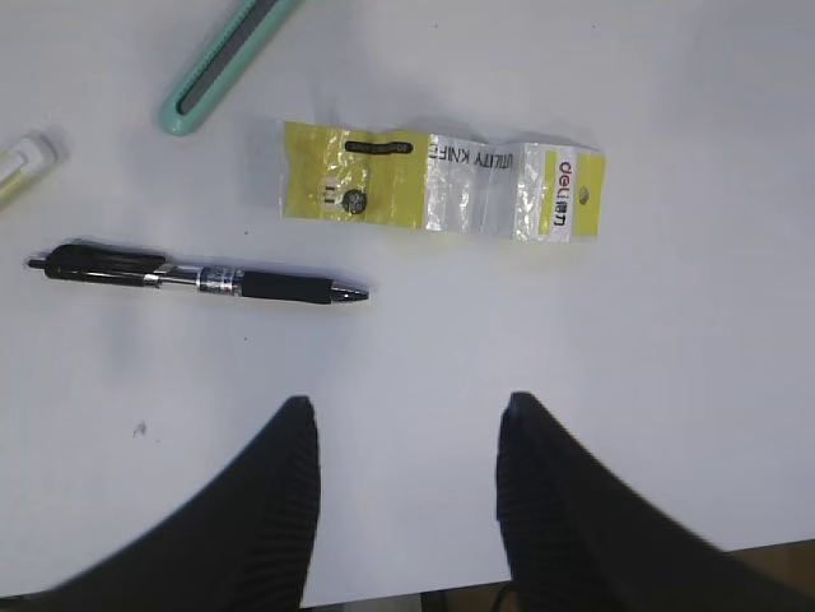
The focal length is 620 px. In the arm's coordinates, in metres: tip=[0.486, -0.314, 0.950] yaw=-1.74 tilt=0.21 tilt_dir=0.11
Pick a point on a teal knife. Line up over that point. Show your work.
Teal knife: at (256, 22)
Spot straight below the gripper: (418, 262)
Offset right in the image: about -0.066 m
Offset up in the image: about 0.098 m
Image right, in the arm's axes = (cos(yaw), sin(yaw)) = (cos(-1.74), sin(-1.74)) = (-0.168, -0.986)
Image up, in the arm's axes = (-sin(yaw), cos(yaw)) = (0.986, -0.168)
Move = offset right * image right + offset up * image up = -0.066 * (-0.168, -0.986) + 0.098 * (0.986, -0.168) = (0.108, 0.049) m
New position = tip + move = (0.486, -0.314) + (0.108, 0.049) = (0.594, -0.265) m
Distance to move = sqrt(0.108^2 + 0.049^2) = 0.119 m
Lined up already (within 0.02 m)? 0.119 >= 0.02, so no
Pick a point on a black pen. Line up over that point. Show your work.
Black pen: at (80, 262)
Spot straight below the gripper: (418, 262)
Offset right in the image: about -0.143 m
Offset up in the image: about 0.001 m
Image right, in the arm's axes = (cos(yaw), sin(yaw)) = (cos(-1.74), sin(-1.74)) = (-0.168, -0.986)
Image up, in the arm's axes = (-sin(yaw), cos(yaw)) = (0.986, -0.168)
Move = offset right * image right + offset up * image up = -0.143 * (-0.168, -0.986) + 0.001 * (0.986, -0.168) = (0.025, 0.141) m
New position = tip + move = (0.486, -0.314) + (0.025, 0.141) = (0.511, -0.173) m
Distance to move = sqrt(0.025^2 + 0.141^2) = 0.143 m
Lined up already (within 0.02 m)? 0.143 >= 0.02, so no
